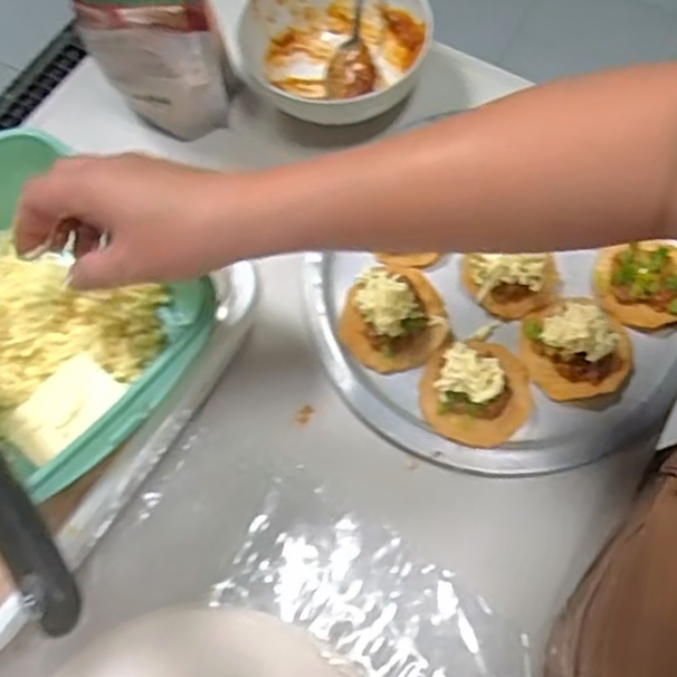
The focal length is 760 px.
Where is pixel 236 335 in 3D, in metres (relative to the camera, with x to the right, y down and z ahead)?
(-0.073, -0.002, 0.562)

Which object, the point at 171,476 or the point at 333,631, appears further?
the point at 171,476

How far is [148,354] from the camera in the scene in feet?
1.66

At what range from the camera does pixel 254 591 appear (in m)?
0.52

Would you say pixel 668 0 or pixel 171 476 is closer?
pixel 171 476

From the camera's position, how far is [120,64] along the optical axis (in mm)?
631

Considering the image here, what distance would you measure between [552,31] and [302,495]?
175.0cm

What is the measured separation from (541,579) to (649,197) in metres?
0.29

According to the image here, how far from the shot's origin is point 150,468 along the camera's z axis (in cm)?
57.4

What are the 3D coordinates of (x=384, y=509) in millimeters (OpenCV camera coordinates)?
(33, 121, 547)

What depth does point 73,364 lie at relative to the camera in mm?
495

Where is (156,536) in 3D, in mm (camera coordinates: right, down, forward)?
(-126, 138, 554)

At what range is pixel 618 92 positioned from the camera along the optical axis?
1.082 feet

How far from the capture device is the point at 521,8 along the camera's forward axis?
190.8 cm

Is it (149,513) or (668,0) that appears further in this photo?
(668,0)

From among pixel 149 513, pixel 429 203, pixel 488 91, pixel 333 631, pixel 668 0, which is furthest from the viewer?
pixel 668 0

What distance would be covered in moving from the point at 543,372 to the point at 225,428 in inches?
9.51

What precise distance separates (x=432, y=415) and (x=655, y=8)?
1.68 meters

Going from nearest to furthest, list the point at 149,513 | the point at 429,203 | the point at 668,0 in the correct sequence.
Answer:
1. the point at 429,203
2. the point at 149,513
3. the point at 668,0

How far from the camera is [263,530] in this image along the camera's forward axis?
21.48 inches

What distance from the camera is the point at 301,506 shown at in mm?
555

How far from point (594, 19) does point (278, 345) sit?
1.66 meters

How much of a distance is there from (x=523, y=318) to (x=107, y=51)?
0.40 m
